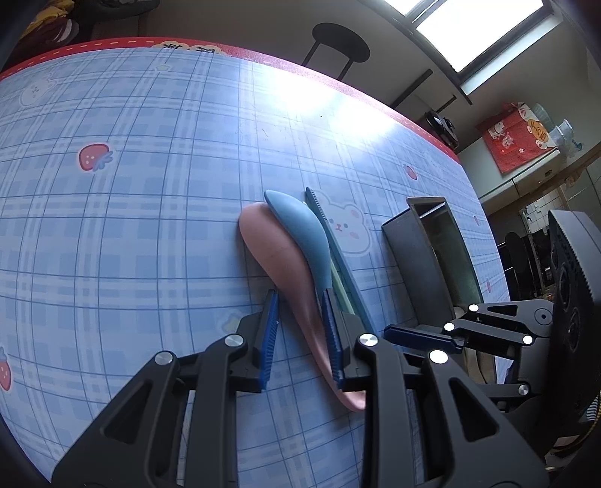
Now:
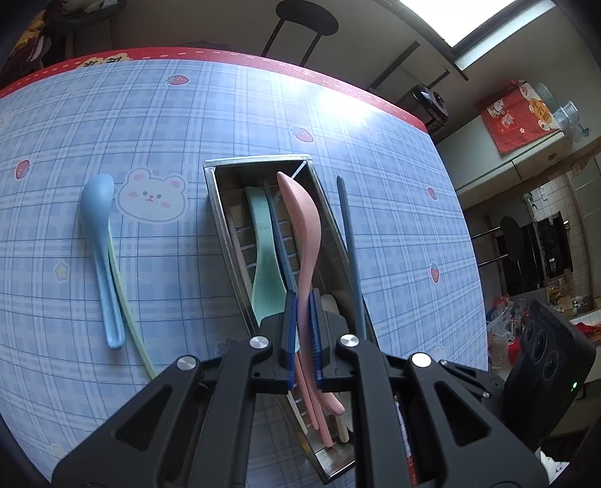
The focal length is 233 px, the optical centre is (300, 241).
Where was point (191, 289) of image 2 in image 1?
[389, 318]
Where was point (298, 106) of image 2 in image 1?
[396, 144]
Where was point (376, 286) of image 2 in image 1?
hidden
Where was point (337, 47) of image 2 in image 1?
[359, 73]
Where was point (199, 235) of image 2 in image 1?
[385, 267]
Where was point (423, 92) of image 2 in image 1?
[436, 118]
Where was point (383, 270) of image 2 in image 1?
hidden
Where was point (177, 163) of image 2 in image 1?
[346, 192]
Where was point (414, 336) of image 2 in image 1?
hidden
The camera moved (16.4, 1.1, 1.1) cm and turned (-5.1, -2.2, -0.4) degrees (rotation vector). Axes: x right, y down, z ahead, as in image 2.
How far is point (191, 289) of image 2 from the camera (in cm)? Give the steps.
Match in image 1: (389, 318)
Lens distortion: too large to triangulate
Depth by eye ≈ 16.4 cm
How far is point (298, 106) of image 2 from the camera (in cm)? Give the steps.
Match in image 1: (396, 144)
Lens distortion: too large to triangulate
Depth by eye ≈ 28.5 cm
